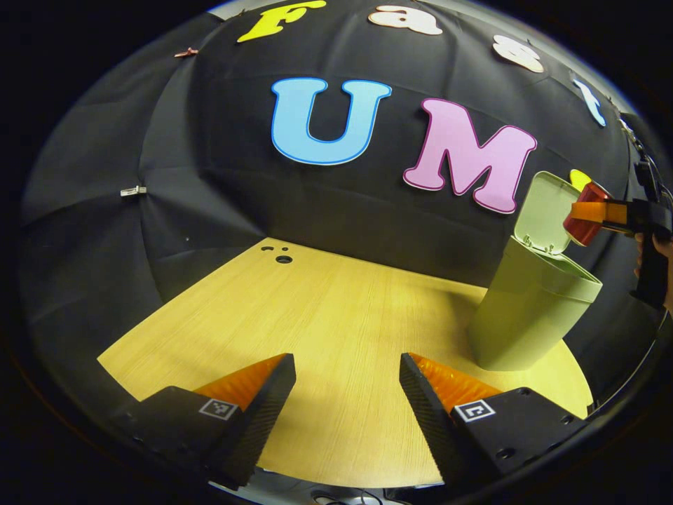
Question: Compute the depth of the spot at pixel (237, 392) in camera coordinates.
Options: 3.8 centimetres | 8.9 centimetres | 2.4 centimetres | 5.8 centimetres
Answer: 8.9 centimetres

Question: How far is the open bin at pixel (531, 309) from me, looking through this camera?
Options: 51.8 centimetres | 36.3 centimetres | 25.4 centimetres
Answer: 25.4 centimetres

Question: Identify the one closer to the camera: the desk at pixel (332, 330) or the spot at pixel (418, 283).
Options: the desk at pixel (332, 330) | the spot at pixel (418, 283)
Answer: the desk at pixel (332, 330)

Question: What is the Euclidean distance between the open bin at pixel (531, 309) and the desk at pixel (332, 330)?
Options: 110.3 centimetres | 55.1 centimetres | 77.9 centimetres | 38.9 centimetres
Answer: 38.9 centimetres

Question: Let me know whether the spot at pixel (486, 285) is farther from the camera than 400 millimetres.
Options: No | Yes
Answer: Yes

